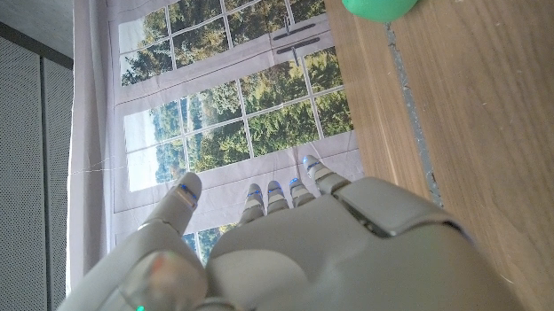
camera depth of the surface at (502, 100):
15.6 cm
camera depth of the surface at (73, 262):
54.2 cm
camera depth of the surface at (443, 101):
21.2 cm
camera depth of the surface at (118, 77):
66.3 cm
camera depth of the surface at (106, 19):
71.9 cm
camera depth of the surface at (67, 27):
111.9 cm
